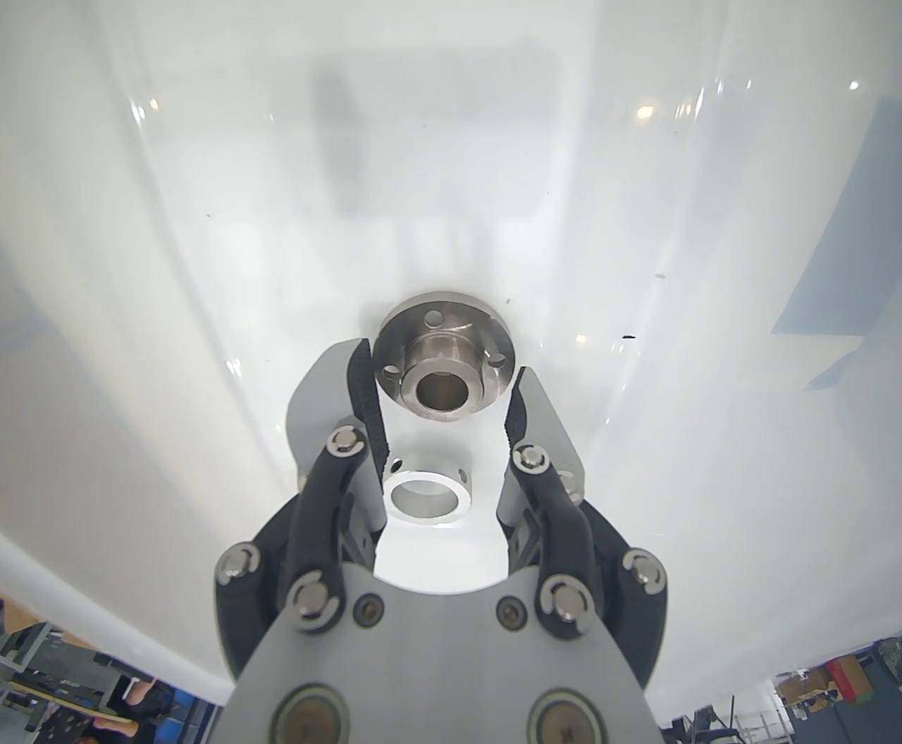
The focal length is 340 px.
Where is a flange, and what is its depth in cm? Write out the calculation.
Location: (442, 352)
Edge pixels: (414, 298), (471, 413)
Apparent size = √((471 - 414)² + (413 - 298)²) = 128 px
Physical size ≈ 4.7 cm
Distance from the camera = focal length · physical size / apparent size = 340 · 4.7 / 128 = 12.5 cm
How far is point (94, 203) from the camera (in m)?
0.113
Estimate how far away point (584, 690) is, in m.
0.050
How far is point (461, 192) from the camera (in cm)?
10.6
